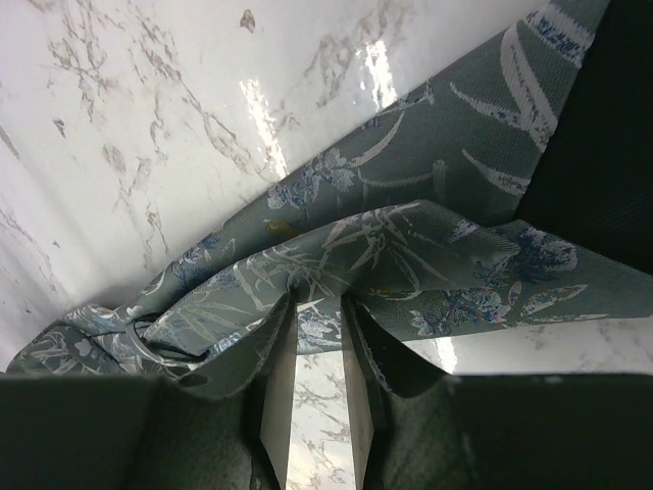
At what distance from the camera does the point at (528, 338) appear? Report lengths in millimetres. 124 mm
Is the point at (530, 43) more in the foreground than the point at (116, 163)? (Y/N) Y
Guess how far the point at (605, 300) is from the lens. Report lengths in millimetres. 102 mm
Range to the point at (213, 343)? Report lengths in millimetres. 194 mm
